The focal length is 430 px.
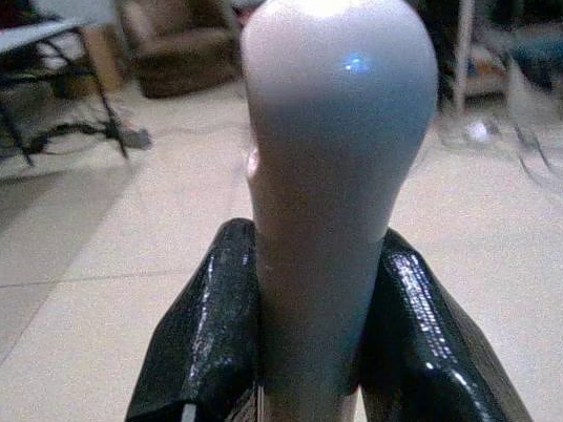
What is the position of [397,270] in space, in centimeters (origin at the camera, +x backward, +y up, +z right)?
(-6.9, -0.9, 1.8)

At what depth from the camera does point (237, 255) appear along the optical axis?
0.068 metres

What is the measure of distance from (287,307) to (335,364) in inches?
0.59

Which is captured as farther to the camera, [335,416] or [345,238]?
[335,416]

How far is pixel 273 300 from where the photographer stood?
66 mm

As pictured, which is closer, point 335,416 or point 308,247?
point 308,247

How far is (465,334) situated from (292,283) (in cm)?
2.5

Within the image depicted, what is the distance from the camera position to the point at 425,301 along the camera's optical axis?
0.210ft

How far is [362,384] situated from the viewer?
0.078m

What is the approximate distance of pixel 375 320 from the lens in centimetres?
6.8

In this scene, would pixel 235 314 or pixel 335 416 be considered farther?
pixel 335 416

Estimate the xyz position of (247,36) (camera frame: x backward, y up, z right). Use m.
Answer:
(-0.063, 0.026, -0.005)

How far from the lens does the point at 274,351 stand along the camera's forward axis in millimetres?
72

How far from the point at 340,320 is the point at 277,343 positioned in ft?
0.039

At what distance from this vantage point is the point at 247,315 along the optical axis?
0.198ft

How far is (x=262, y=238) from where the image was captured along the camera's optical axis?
63 mm

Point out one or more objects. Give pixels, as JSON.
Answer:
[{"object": "broom handle", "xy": [333, 159]}, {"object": "brown seat", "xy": [183, 38]}]
